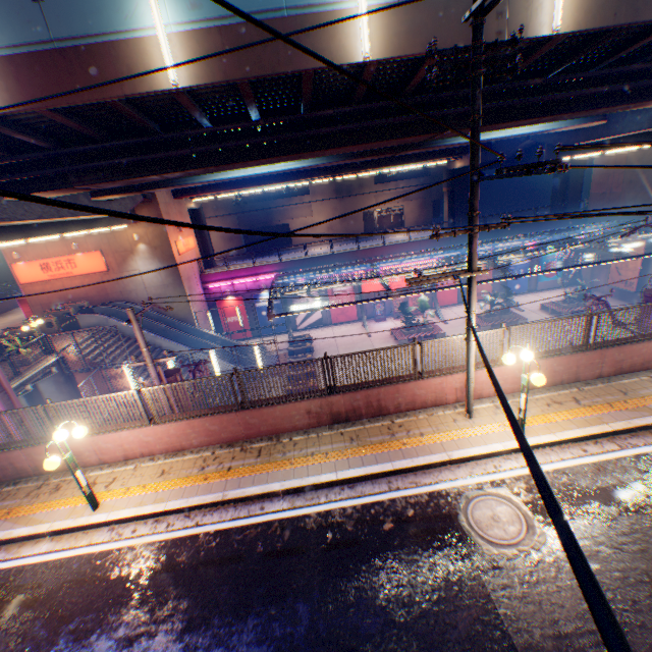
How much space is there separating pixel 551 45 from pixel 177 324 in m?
27.0

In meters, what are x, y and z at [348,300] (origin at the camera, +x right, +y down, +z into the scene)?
(2.28, -2.58, 32.38)

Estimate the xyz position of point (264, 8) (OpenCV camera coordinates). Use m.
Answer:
(-1.49, -7.68, 7.89)

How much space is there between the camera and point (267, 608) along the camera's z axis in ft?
18.6

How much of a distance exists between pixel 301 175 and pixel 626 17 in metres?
21.9

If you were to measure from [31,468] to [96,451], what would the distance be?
6.28 feet

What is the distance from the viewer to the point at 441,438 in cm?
852

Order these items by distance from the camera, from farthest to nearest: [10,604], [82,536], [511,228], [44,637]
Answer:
[511,228], [82,536], [10,604], [44,637]

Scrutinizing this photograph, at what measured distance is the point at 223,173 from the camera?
17000mm

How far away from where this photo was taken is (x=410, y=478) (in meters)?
7.75

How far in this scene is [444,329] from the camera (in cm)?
2875

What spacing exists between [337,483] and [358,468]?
609 millimetres

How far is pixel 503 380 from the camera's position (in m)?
9.57

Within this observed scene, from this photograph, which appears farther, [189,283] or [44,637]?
[189,283]

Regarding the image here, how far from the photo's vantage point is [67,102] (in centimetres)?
824

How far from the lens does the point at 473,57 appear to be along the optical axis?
6105mm

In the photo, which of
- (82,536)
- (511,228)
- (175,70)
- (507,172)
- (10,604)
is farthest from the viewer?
(511,228)

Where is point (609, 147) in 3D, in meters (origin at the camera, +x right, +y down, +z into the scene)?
(4.60, -2.90, 5.29)

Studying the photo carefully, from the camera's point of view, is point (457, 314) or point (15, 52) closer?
point (15, 52)

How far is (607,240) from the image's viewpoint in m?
21.6

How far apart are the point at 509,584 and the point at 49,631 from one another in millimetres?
8142

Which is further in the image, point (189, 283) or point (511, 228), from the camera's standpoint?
point (511, 228)

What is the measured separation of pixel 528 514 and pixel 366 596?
360cm
